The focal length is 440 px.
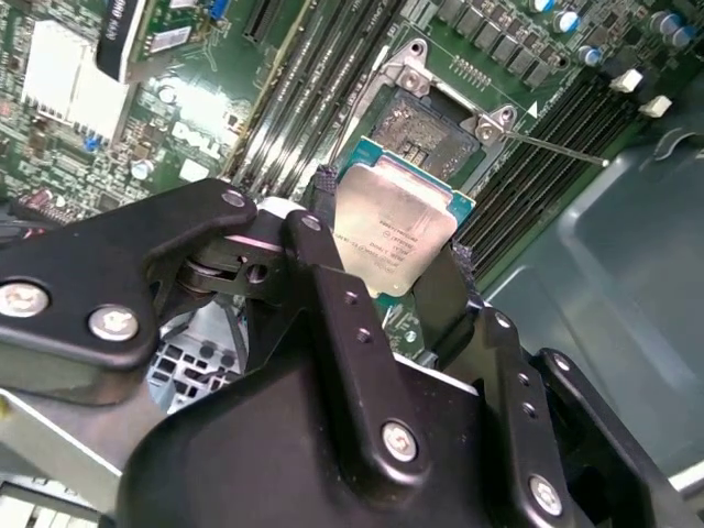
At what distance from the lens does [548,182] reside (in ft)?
0.76

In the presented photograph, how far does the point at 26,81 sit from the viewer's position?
0.21 metres

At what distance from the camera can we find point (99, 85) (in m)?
0.21

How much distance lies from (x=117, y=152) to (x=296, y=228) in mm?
179

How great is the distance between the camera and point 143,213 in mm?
84

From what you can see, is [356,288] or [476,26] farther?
[476,26]

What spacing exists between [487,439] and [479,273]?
0.644 feet

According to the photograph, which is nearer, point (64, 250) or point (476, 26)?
point (64, 250)

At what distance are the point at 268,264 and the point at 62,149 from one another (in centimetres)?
19.8

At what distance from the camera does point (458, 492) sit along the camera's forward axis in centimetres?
6.8

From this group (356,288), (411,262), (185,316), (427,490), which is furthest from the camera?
(185,316)

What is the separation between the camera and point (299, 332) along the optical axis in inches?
3.43

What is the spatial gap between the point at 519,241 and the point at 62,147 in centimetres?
26.1

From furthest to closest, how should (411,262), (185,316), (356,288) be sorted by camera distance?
(185,316), (411,262), (356,288)

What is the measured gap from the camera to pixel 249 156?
22.9 centimetres

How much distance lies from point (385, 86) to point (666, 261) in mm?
145

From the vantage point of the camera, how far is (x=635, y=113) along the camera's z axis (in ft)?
0.69

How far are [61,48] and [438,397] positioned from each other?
8.92 inches

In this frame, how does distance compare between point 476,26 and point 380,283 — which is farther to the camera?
point 476,26

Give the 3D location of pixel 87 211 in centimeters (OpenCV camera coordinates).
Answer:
(-15.4, -2.9, 25.4)

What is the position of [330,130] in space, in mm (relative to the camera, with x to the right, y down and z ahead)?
(-10, -67, 223)

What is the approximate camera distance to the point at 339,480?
60mm

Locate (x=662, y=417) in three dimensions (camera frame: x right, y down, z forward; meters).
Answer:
(0.107, 0.053, 0.148)
